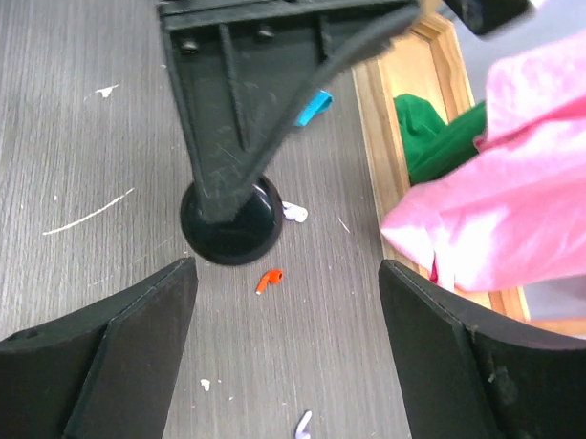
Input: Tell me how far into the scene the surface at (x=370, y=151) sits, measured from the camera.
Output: Approx. 0.520 metres
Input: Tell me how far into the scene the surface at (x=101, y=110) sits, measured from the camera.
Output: Approx. 0.337 metres
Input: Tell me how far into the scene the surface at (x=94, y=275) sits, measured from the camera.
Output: Approx. 0.297 metres
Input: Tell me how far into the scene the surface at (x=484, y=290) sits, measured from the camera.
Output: Approx. 0.538 metres
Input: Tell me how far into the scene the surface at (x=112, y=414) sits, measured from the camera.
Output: Approx. 0.082 metres
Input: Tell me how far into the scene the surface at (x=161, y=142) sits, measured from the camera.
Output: Approx. 0.360 metres
